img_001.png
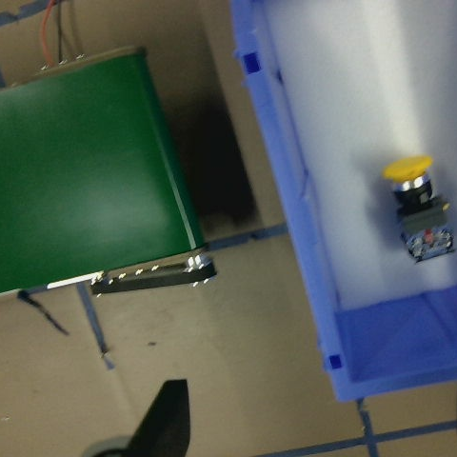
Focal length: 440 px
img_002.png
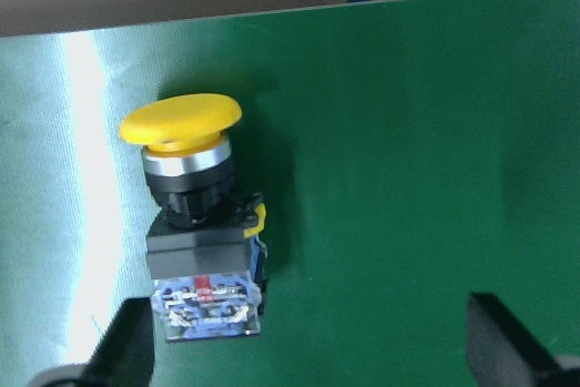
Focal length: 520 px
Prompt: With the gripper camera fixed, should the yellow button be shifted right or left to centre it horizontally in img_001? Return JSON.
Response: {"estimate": "left"}

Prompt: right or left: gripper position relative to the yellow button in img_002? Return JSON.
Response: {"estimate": "right"}

